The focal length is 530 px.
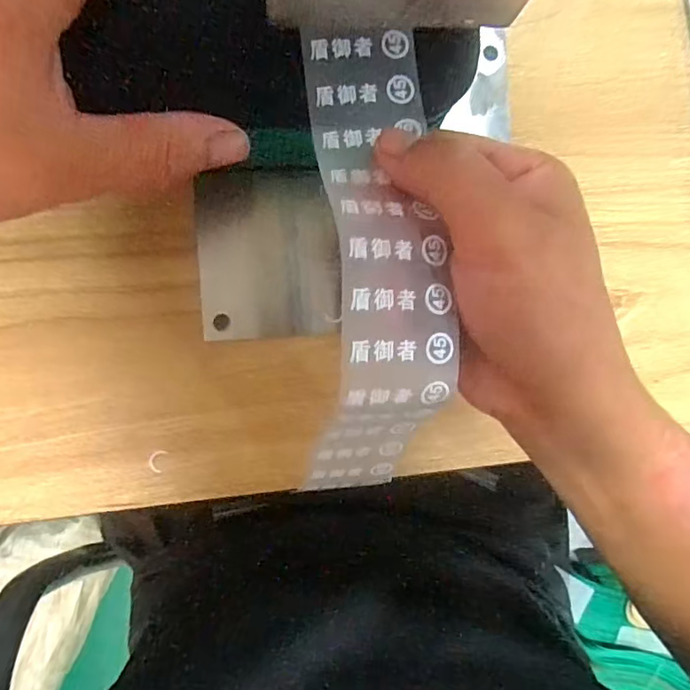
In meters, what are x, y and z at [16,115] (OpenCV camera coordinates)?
(-0.092, -0.064, 0.149)

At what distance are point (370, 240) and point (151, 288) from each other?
4.34 inches

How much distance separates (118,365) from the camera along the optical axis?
22.8cm

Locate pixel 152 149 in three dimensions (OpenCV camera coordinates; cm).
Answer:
(-6.2, -6.2, 17.0)

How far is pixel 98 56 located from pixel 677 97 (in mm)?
256

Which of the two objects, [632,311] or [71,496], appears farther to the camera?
[632,311]

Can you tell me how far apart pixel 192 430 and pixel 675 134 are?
26.7cm

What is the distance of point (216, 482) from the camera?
0.232 meters

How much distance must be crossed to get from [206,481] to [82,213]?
12.6 centimetres

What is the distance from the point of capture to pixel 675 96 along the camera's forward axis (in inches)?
10.12

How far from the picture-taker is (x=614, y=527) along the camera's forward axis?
8.30 inches

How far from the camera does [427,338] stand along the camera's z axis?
0.175m

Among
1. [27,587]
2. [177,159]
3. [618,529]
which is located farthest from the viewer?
[27,587]

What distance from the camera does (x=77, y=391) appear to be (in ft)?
0.743

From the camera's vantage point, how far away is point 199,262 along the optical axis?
0.232 meters

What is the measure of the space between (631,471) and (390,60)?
169mm

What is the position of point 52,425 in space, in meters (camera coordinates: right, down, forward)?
(-0.123, 0.034, 0.225)

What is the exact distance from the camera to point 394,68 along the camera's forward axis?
0.638 ft

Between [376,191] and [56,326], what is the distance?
0.146 metres

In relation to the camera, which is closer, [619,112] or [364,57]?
[364,57]

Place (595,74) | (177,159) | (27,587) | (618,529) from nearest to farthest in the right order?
(177,159), (618,529), (595,74), (27,587)

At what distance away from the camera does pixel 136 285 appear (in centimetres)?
22.9

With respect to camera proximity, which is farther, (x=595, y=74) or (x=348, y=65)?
(x=595, y=74)
